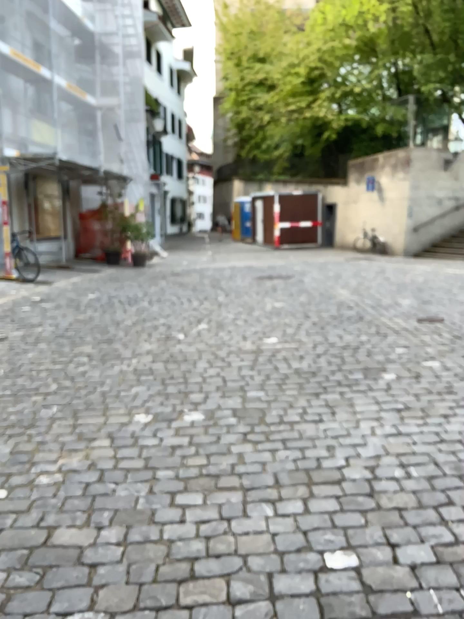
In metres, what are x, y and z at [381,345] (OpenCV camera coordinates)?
(1.39, 0.36, 4.85)

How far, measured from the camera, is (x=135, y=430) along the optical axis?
3.28 metres

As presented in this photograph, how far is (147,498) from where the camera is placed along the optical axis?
2.51m

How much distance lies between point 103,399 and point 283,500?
1864mm

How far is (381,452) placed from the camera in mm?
2855

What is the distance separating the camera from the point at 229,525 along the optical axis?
2.27 m

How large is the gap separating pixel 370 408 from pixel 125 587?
205 cm

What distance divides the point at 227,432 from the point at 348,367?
1.52m

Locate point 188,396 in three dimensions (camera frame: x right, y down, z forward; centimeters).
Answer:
(-33, 66, 384)

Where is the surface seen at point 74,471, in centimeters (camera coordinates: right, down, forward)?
(-85, 88, 281)

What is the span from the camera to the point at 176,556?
2084 millimetres

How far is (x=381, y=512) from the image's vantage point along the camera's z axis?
2.31 metres

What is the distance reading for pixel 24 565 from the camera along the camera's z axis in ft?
6.85

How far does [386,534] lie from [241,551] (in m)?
0.61

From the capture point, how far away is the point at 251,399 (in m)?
3.75

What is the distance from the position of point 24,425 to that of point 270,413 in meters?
1.64

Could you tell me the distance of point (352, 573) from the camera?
6.37 feet
